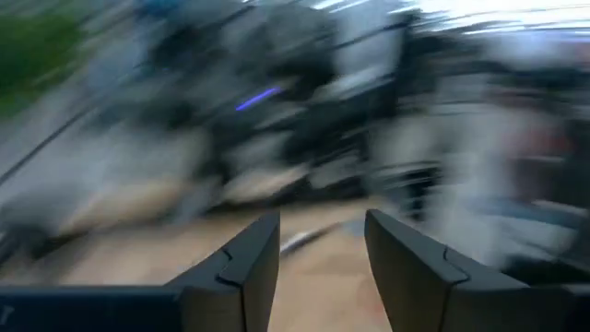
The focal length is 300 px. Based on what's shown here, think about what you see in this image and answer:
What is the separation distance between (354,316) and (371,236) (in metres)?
0.364

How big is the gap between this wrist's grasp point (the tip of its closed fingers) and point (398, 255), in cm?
3.5

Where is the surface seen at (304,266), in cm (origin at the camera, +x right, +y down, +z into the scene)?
(1.1, 16.1, 49.5)

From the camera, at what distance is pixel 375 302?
0.433m

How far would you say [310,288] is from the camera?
0.452m

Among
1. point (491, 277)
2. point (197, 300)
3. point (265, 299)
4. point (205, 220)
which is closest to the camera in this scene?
point (197, 300)

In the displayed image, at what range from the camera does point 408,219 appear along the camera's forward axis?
604 millimetres

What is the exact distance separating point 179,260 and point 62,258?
0.181 metres

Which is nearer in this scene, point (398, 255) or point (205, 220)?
point (398, 255)

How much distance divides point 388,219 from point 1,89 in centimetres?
49.2

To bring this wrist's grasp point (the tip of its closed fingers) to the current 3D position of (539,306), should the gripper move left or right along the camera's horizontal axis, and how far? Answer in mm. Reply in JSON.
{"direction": "right", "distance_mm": 22}

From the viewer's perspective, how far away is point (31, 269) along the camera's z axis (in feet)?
1.452

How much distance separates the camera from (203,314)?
0.040 metres

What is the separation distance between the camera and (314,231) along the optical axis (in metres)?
0.586

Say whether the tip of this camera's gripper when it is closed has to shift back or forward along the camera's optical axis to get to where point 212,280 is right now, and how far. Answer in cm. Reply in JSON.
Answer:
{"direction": "back", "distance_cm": 5.1}

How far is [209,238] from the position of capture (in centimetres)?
54.4

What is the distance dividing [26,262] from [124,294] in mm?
579

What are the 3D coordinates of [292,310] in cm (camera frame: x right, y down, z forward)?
(-0.7, 19.6, 41.3)

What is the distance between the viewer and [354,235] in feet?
1.898

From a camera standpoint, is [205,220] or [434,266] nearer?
[434,266]

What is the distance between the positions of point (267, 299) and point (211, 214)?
0.561 metres

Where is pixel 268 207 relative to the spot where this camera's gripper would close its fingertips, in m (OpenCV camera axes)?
(-0.073, 0.065, 0.532)

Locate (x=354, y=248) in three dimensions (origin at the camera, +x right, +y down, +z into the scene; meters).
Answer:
(0.103, 0.145, 0.543)

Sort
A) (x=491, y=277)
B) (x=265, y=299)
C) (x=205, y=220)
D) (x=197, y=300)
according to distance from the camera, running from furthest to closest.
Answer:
1. (x=205, y=220)
2. (x=265, y=299)
3. (x=491, y=277)
4. (x=197, y=300)

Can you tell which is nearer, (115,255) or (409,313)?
(409,313)

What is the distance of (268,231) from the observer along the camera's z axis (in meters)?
0.086
